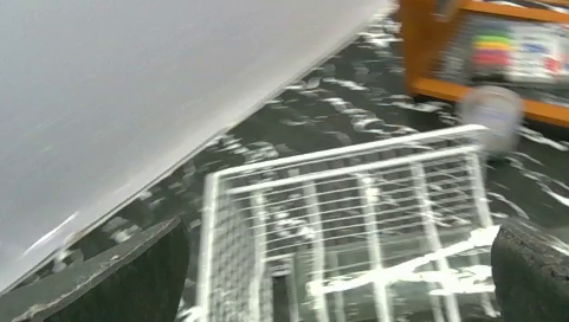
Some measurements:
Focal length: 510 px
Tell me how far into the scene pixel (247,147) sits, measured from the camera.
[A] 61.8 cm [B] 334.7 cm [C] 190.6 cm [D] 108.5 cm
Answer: A
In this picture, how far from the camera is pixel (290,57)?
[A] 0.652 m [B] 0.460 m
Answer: A
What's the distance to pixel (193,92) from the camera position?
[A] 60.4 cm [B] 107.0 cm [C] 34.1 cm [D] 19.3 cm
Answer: A
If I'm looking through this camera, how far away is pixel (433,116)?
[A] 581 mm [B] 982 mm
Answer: A
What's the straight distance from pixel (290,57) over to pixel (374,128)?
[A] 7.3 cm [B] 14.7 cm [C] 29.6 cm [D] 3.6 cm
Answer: B
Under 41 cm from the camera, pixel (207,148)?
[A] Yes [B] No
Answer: B
